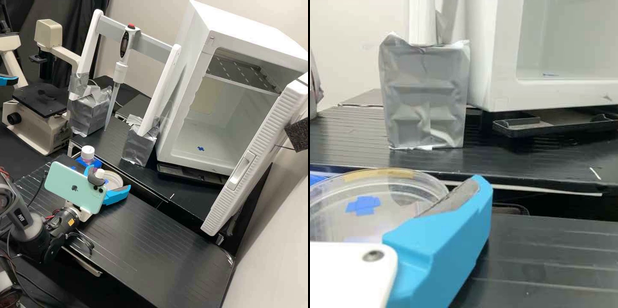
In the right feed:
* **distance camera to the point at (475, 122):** 44 cm
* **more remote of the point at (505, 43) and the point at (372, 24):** The point at (372, 24)
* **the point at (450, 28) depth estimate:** 40 cm
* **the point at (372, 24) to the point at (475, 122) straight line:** 95 cm
